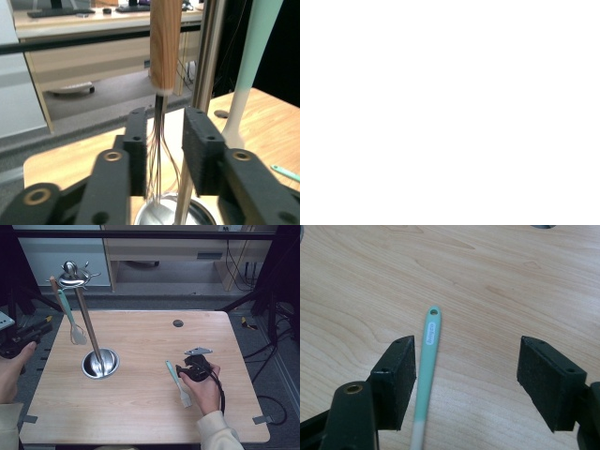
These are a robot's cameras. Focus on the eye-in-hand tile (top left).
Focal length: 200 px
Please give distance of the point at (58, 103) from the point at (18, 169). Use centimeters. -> Somewhere around 74.6 cm.
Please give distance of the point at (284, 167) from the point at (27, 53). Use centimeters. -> Somewhere around 131.0 cm.
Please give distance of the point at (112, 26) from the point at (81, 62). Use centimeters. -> Somewhere around 31.0 cm.
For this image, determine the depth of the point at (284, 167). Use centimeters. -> 45.7 cm.
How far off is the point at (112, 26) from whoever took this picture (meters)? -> Estimated at 1.305 m.
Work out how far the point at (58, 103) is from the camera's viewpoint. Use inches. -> Roughly 69.8 in.
